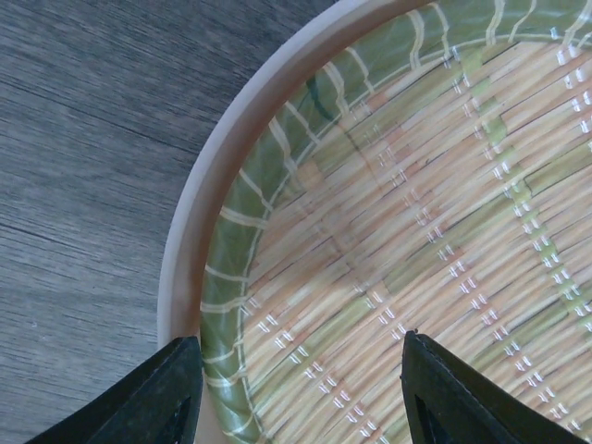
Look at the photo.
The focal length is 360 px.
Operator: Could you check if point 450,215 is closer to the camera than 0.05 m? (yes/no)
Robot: no
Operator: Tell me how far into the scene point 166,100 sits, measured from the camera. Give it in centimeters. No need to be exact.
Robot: 12 cm
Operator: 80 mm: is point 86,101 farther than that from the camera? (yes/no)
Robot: yes
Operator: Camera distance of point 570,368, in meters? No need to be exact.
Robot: 0.13 m
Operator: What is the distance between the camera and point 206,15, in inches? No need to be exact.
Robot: 4 in
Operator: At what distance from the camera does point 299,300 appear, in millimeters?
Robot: 109 mm
